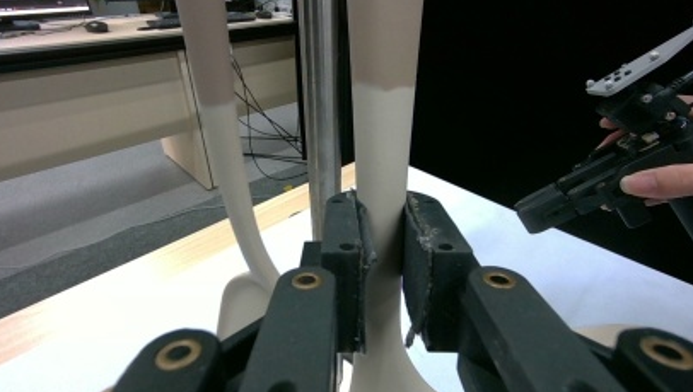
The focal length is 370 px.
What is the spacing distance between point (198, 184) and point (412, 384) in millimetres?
1909

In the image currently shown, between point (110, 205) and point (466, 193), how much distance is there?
1735 millimetres

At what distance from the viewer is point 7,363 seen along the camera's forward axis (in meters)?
0.335

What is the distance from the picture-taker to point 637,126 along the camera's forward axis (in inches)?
10.48

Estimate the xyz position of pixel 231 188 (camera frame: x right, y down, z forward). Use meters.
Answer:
(-0.041, -0.003, 0.132)

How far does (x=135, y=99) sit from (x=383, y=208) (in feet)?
5.362

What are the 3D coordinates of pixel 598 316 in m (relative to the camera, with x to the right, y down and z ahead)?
(0.263, 0.126, 0.381)

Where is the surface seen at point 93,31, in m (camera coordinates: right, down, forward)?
(-0.932, -0.606, 1.359)

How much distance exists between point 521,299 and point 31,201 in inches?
88.89

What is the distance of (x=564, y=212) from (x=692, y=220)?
84 mm

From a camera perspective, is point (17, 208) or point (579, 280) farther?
point (17, 208)

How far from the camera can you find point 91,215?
65.53 inches

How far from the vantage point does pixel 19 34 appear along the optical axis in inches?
52.35

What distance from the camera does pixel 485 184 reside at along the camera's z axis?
132.5 cm

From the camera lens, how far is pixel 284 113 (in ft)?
6.650

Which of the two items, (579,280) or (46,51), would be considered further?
(46,51)

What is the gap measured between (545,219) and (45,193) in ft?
7.289

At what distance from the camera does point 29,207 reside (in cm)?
170.6

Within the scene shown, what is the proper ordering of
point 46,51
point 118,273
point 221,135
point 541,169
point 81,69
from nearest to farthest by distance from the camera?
point 221,135
point 118,273
point 46,51
point 541,169
point 81,69

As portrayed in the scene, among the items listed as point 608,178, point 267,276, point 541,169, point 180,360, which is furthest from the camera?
point 541,169

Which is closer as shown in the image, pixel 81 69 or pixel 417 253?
pixel 417 253

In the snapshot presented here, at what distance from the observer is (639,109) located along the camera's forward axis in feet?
0.843

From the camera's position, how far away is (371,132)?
3.46 inches
